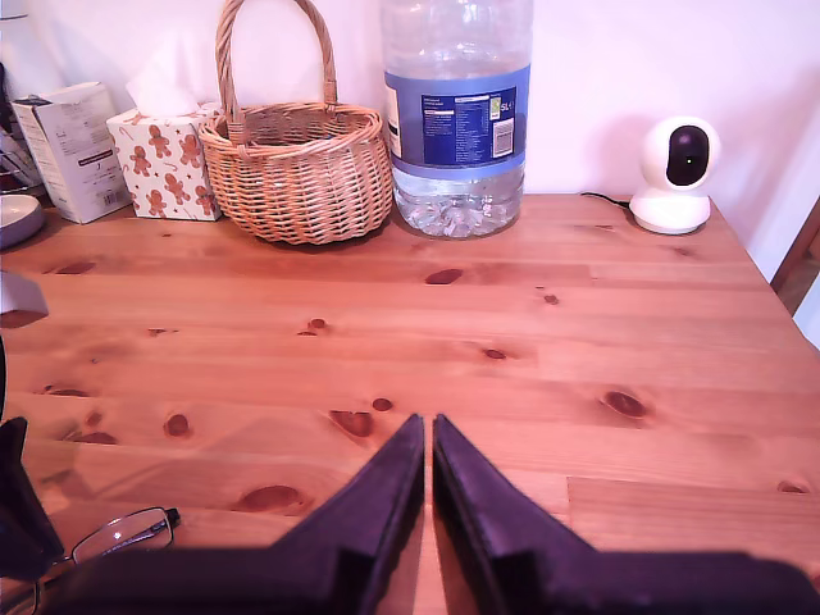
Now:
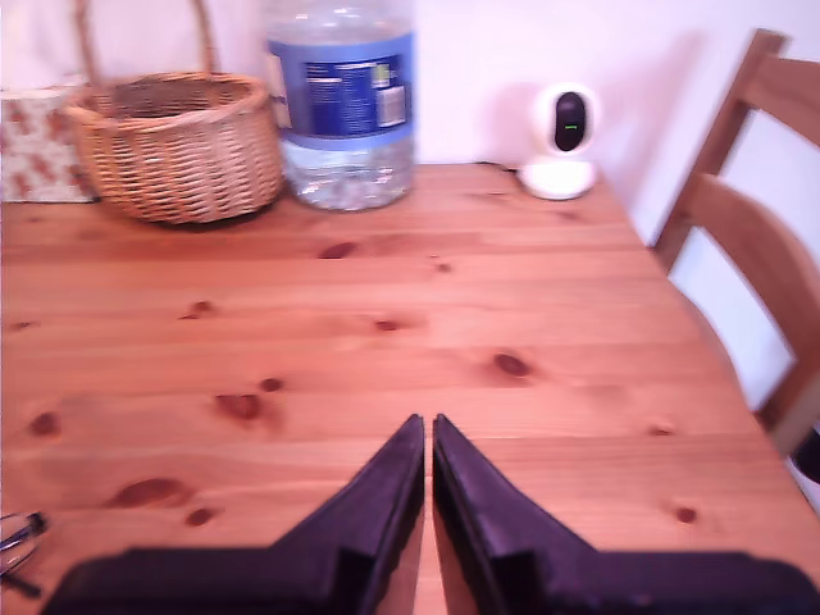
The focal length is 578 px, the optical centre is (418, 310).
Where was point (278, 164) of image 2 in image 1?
[390, 191]
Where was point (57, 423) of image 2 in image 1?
[188, 425]
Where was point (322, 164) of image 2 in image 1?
[431, 192]
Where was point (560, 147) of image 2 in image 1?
[673, 182]
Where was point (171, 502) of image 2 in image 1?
[292, 510]
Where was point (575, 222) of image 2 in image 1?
[690, 258]
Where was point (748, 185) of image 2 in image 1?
out of view
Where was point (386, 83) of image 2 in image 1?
[497, 116]
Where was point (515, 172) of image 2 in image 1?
[626, 205]
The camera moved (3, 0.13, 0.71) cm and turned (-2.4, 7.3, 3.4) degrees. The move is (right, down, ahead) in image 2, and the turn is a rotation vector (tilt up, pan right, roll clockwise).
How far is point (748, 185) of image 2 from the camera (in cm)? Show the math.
Match in image 1: out of view, so can't triangulate
Estimated depth ≈ 76.5 cm
